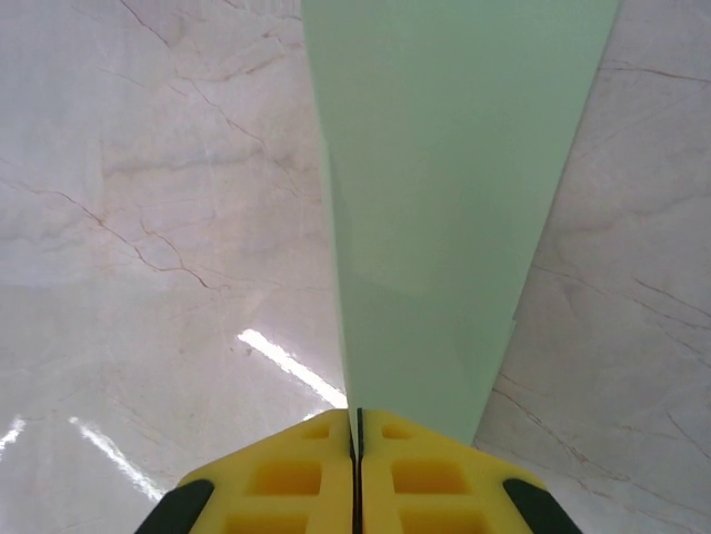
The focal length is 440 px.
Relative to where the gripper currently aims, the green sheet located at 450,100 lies 0.025 m to the right and 0.061 m up.
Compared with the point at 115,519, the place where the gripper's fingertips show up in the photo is higher.
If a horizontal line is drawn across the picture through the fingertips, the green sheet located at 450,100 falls above it.
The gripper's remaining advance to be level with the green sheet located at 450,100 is 0.058 m.
